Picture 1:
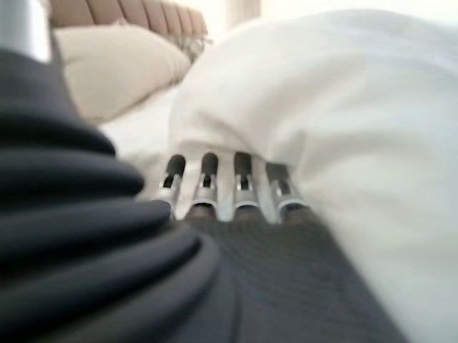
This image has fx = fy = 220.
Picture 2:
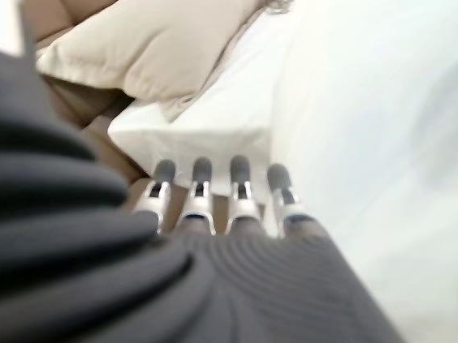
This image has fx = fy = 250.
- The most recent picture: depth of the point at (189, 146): 18.1in
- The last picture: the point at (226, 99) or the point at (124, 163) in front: The point at (226, 99)
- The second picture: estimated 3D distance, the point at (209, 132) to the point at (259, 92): 4.1in
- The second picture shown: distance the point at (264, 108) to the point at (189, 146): 6.0in
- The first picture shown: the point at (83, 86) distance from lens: 17.2in
